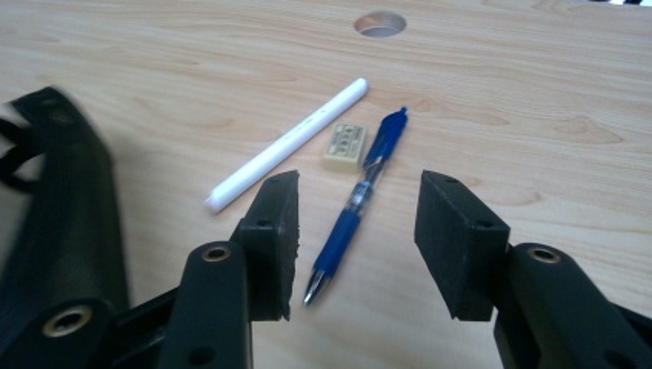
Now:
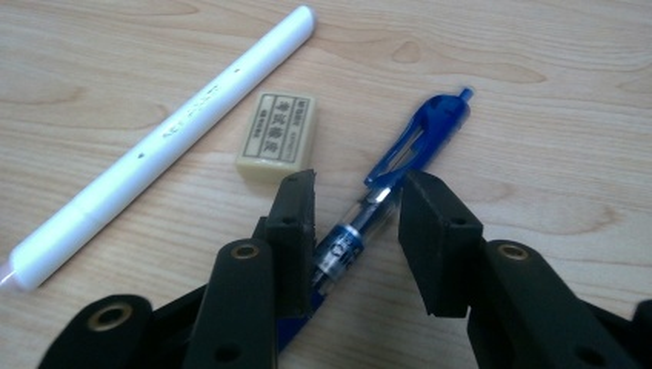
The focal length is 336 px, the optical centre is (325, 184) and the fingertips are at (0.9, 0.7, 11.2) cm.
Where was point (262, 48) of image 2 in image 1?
[336, 100]
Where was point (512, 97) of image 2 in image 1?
[486, 132]
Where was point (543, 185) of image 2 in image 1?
[499, 179]
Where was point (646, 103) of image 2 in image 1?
[571, 139]
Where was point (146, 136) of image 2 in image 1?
[270, 144]
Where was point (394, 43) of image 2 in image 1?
[415, 100]
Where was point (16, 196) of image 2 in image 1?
[202, 172]
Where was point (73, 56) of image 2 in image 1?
[225, 102]
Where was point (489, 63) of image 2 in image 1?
[474, 113]
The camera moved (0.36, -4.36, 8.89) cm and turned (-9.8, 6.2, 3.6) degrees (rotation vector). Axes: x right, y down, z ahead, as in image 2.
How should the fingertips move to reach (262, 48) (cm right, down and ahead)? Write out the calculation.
In image 1: (336, 100)
Lens distortion: small
Without the rotation = (336, 100) rotated by (9.8, -6.2, -3.6) degrees = (292, 36)
Shift in x = 292 - 262 = 30 px
Pixels from centre = 292 - 325 = -33 px
Depth = (focal length * move right - pixels from centre * move ahead) / shift = (336 * 0.36 - (-33) * 8.89) / 30 = (120.96 - (-293.37)) / 30 = 414.33 / 30 = 13.8 cm
Right of the camera = (x - centre x) * depth / focal length = (262 - 325) * 13.8 / 336 = -2.6 cm
Down from the camera = (y - centre y) * depth / focal length = (48 - 184) * 13.8 / 336 = -5.6 cm
Offset = (right, down, depth) - fingertips = (-2.6, -5.6, 13.8) - (0.9, 0.7, 11.2) = (-3.5, -6.3, 2.6) cm
Is that point where the fingertips would close? no
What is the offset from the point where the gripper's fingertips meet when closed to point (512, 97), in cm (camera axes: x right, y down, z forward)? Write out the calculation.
In image 1: (486, 132)
Lens distortion: small
Without the rotation = (486, 132) rotated by (9.8, -6.2, -3.6) degrees = (444, 66)
Shift in x = 444 - 512 = -68 px
Pixels from centre = 444 - 325 = 119 px
Depth = (focal length * move right - pixels from centre * move ahead) / shift = (336 * 0.36 - 119 * 8.89) / (-68) = (120.96 - 1057.91) / (-68) = -936.95 / (-68) = 13.8 cm
Right of the camera = (x - centre x) * depth / focal length = (512 - 325) * 13.8 / 336 = 7.7 cm
Down from the camera = (y - centre y) * depth / focal length = (97 - 184) * 13.8 / 336 = -3.6 cm
Offset = (right, down, depth) - fingertips = (7.7, -3.6, 13.8) - (0.9, 0.7, 11.2) = (6.8, -4.3, 2.6) cm
Is that point where the fingertips would close? no
